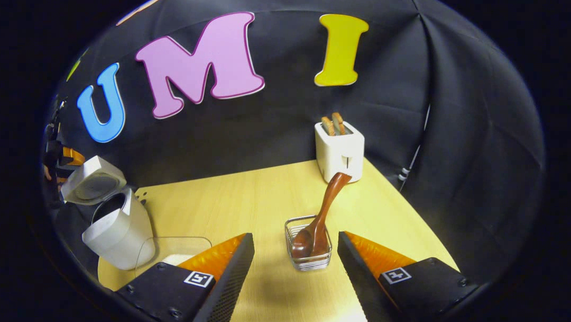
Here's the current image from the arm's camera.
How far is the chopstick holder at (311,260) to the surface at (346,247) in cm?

17.8 centimetres

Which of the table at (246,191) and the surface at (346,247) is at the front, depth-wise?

the surface at (346,247)

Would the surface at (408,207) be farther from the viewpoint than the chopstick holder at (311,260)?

yes

